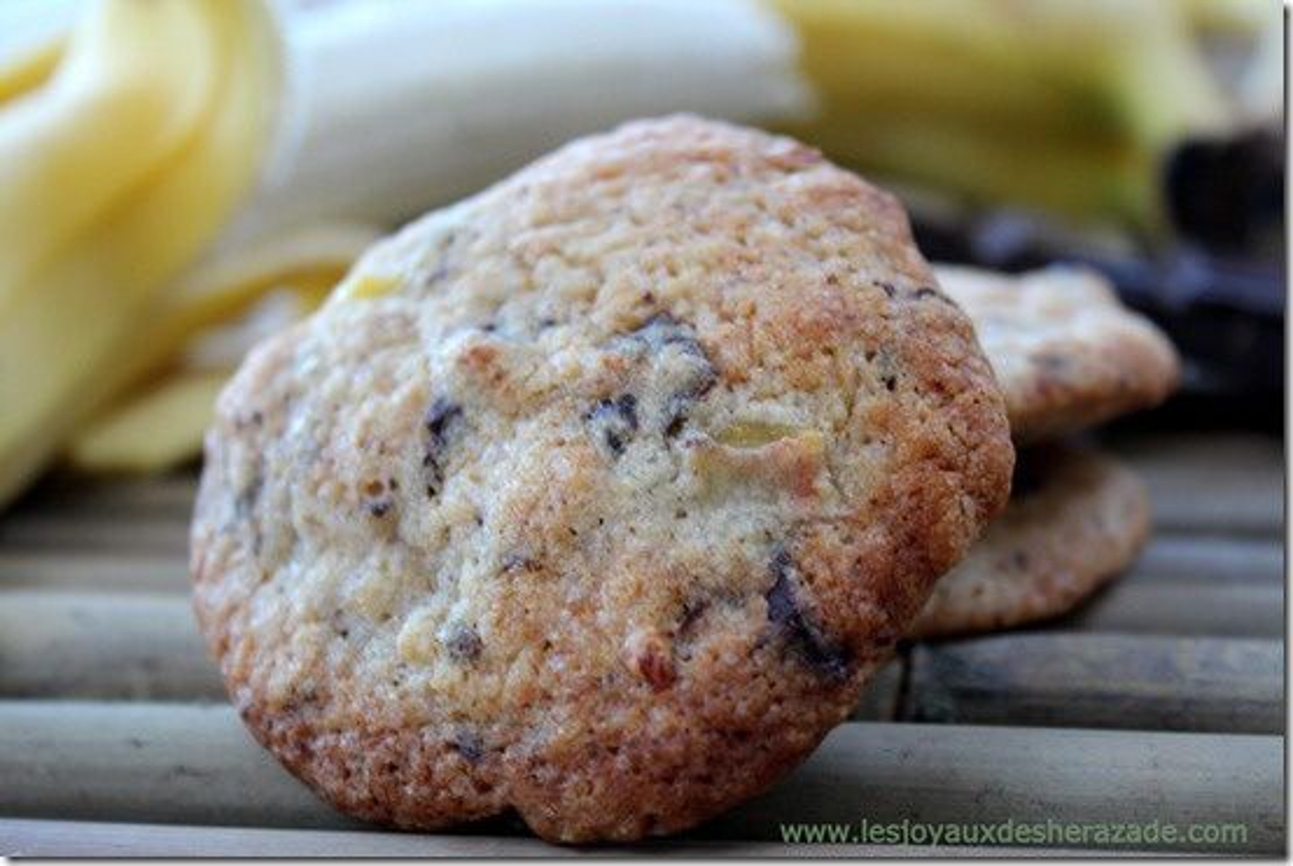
### what is distance of the cookie at <598, 489> to the camera
19.5 centimetres

### I'd like to know the width of the cookie at <598, 489>.
7.0 centimetres

